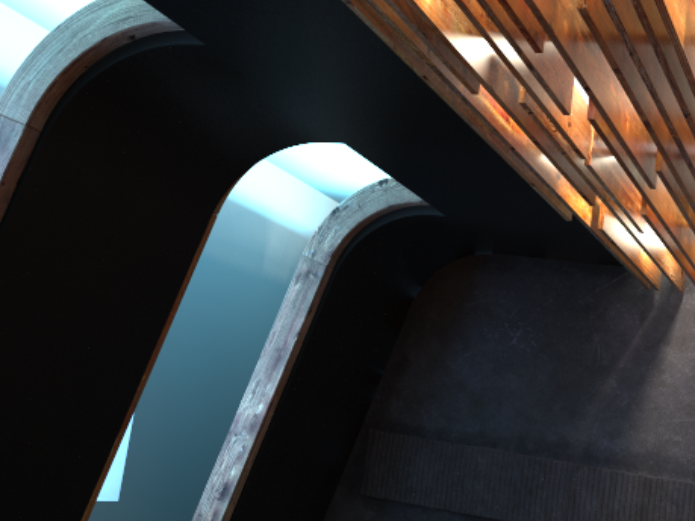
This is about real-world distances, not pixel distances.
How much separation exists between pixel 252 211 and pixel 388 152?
138 inches

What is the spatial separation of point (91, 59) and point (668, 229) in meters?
3.12

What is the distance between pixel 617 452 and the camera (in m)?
9.03

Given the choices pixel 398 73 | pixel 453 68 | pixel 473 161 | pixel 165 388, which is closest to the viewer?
pixel 453 68

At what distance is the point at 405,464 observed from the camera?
948 centimetres

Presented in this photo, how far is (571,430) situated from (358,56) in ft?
16.0

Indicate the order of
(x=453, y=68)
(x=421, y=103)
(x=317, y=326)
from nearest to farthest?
(x=453, y=68), (x=421, y=103), (x=317, y=326)

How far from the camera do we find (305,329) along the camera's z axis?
8197 millimetres

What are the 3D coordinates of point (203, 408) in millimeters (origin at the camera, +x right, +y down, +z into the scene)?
(-1009, 1017, 9431)

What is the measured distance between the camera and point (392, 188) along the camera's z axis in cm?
809

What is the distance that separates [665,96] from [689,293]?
4691 mm

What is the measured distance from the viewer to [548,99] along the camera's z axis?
4764 mm

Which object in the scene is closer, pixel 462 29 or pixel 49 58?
pixel 462 29

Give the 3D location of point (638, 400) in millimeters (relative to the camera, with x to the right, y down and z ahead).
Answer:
(1891, 893, 9034)

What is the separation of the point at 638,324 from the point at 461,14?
530 centimetres

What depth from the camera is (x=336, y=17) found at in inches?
174

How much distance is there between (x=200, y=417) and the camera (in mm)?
9406

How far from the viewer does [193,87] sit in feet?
18.2

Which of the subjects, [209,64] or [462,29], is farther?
[209,64]

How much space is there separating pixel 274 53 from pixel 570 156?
52.3 inches

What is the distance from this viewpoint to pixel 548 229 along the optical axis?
7996 millimetres

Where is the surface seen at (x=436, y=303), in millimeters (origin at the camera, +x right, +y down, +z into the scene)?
(627, 292, 9608)

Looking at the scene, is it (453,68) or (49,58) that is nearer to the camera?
(453,68)
